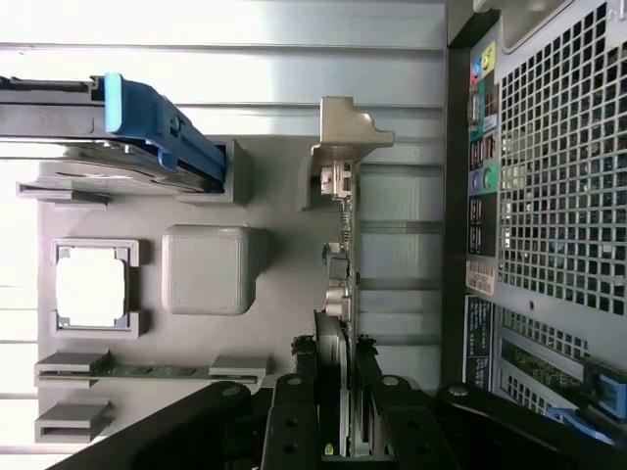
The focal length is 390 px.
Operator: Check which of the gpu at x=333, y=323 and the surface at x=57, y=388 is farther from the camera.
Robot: The surface at x=57, y=388
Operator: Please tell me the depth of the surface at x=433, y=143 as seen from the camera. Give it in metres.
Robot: Approx. 0.266 m
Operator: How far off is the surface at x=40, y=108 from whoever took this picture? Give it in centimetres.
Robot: Approx. 11.0 cm
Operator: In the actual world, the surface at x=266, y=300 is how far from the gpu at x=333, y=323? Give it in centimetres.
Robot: Approx. 11.8 cm
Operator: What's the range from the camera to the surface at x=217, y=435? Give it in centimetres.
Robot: Approx. 9.2 cm
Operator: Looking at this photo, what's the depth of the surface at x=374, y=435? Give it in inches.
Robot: Approx. 3.8 in
